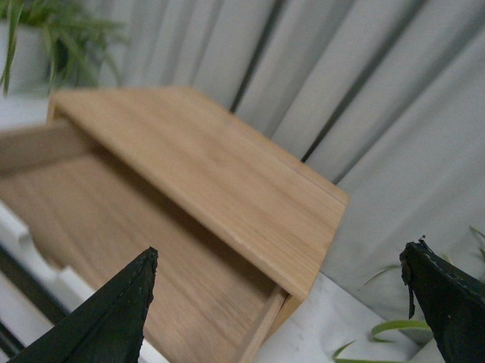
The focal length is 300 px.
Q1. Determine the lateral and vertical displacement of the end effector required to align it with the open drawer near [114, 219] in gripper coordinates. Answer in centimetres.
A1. The alignment correction needed for the open drawer near [114, 219] in the gripper's own frame is 15.6 centimetres to the left and 13.7 centimetres down.

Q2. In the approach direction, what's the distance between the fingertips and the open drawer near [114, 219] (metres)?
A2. Along the gripper's pointing direction, the open drawer near [114, 219] lies ahead of the fingertips by 0.202 metres.

